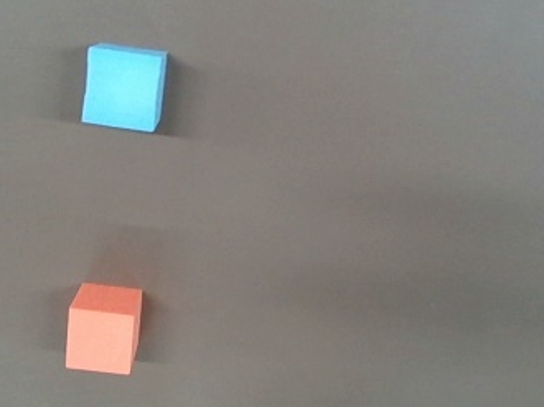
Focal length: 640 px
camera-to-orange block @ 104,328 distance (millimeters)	582
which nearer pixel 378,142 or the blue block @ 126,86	blue block @ 126,86
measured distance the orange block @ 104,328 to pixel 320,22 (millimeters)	340
